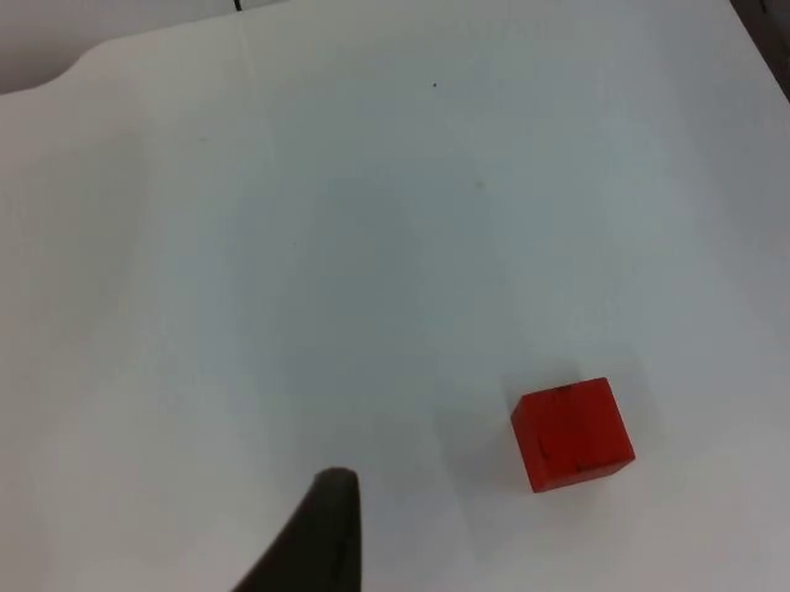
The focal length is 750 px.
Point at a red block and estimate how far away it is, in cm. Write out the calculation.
Position in the image: (570, 432)
Endpoints: (519, 447), (622, 419)
Size in pixels = √((622 - 519)² + (447 - 419)²) = 107 px
Physical size ≈ 6.5 cm
Distance = focal length · physical size / size in pixels = 750 · 6.5 / 107 = 45.6 cm
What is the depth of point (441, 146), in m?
0.548
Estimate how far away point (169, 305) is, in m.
0.503
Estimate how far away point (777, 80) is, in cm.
56.6
